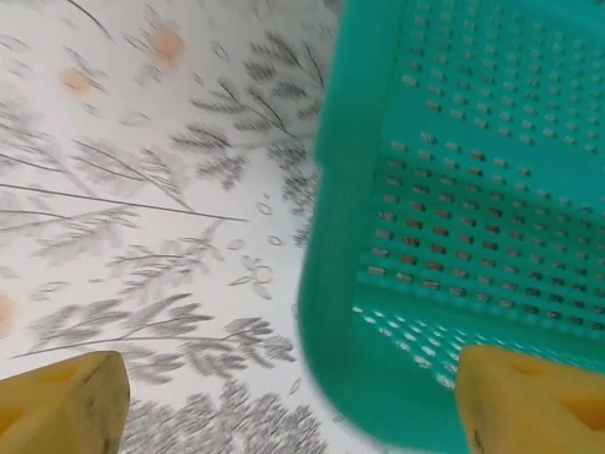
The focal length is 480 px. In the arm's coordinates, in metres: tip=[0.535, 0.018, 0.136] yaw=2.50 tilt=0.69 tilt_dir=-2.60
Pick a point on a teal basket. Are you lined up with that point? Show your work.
Teal basket: at (497, 142)
Where the gripper would land if lowered straight down: (208, 323)
Gap right in the picture ≈ 0.152 m
Gap up in the picture ≈ 0.087 m
Picture right, in the arm's axes = (cos(yaw), sin(yaw)) = (cos(2.50), sin(2.50)) = (-0.801, 0.598)
Picture up, in the arm's axes = (-sin(yaw), cos(yaw)) = (-0.598, -0.801)
Move = gap right · picture right + gap up · picture up = 0.152 · (-0.801, 0.598) + 0.087 · (-0.598, -0.801) = (-0.174, 0.021) m
New position = tip + move = (0.535, 0.018) + (-0.174, 0.021) = (0.361, 0.039) m
Distance to move = √((-0.174)² + 0.021²) = 0.175 m
Lined up (within 0.02 m)? 0.175 ≥ 0.02, so no
